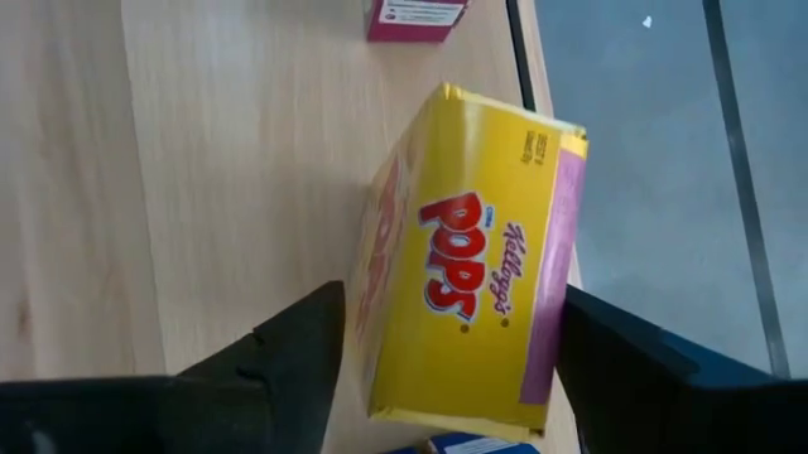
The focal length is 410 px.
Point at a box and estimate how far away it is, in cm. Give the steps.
Pixel: (458, 281)
Endpoints: (435, 425), (486, 98)
Size in the image = √((486 - 435)² + (425 - 98)²) = 331 px
Actual size ≈ 6.6 cm
Depth = focal length × actual size / size in the image = 410 × 6.6 / 331 = 8.2 cm
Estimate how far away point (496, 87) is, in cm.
21.9
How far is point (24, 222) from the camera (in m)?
0.208
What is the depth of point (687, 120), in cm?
136.5
